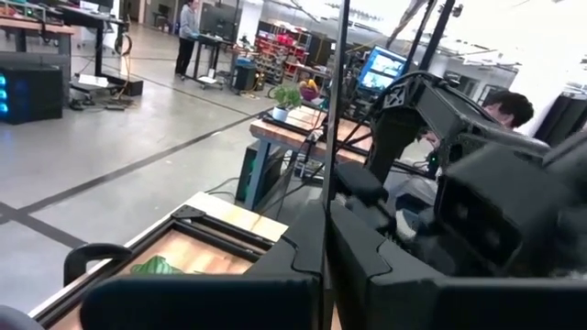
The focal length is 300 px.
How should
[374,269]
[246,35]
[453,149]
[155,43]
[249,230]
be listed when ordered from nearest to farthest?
[374,269]
[453,149]
[249,230]
[246,35]
[155,43]

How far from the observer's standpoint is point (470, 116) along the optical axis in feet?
0.921

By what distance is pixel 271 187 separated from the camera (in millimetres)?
2308

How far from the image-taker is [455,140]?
26.9 cm

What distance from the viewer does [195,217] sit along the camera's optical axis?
710 millimetres

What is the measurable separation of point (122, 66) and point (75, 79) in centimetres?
125.1

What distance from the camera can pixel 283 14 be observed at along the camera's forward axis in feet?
16.211

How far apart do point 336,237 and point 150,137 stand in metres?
3.447

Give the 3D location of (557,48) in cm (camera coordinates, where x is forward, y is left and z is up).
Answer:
(387.7, -345.3, 157.4)

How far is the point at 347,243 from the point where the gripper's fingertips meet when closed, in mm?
36

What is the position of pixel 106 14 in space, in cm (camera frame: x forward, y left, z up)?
(356.0, 228.5, 185.9)

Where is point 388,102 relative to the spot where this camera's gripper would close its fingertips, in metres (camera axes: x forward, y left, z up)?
(0.351, -0.134, 0.120)

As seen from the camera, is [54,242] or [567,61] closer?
[54,242]

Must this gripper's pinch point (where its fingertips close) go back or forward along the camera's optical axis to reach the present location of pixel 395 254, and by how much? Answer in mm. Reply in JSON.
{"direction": "back", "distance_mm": 42}

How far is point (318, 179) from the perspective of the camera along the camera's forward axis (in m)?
2.775

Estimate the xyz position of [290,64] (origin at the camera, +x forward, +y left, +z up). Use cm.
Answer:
(513.5, 8.8, 178.0)

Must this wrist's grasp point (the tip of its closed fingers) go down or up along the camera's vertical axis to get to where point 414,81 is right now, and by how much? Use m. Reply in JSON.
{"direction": "up", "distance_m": 0.139}

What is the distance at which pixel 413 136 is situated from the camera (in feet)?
1.595

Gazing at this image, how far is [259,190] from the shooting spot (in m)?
1.894

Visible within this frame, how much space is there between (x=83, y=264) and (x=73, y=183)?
199.8cm

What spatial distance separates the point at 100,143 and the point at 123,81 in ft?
4.985

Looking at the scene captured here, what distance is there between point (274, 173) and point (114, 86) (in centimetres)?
276.9

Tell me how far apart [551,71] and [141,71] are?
6.165 m

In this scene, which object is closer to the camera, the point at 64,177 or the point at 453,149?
the point at 453,149

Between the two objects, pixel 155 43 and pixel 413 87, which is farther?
pixel 155 43

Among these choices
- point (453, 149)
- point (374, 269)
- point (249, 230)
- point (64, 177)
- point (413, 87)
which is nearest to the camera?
point (374, 269)

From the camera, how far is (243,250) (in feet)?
2.154
